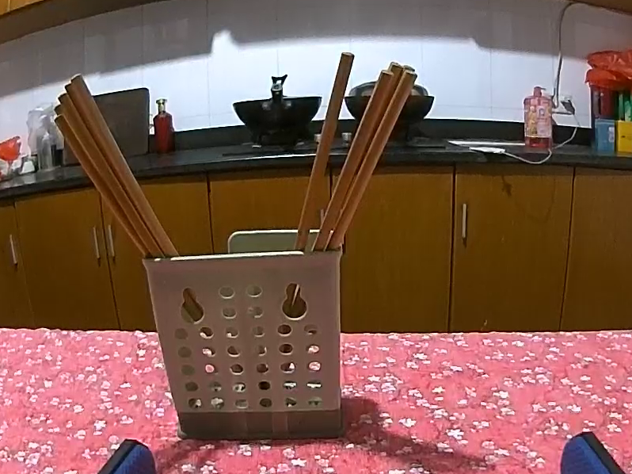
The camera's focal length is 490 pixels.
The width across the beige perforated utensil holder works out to 128 mm.
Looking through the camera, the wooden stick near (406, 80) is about 247 mm away.
